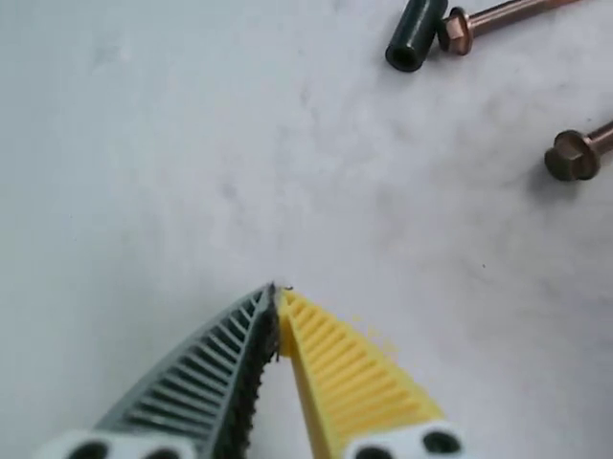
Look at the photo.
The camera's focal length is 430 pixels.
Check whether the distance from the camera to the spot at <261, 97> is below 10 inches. yes
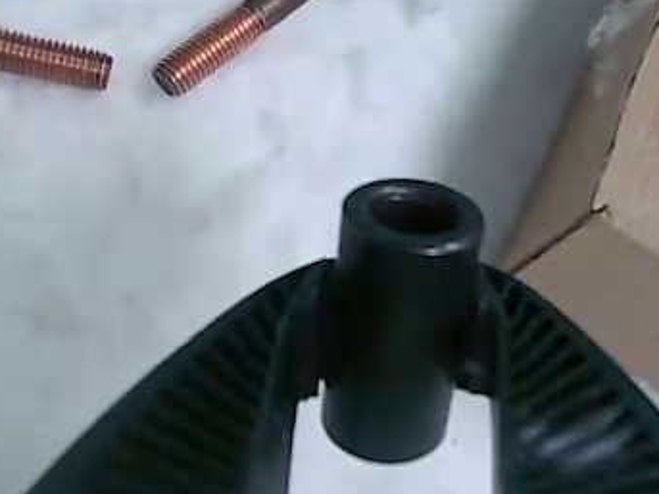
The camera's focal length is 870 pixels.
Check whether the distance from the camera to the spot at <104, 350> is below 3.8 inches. no
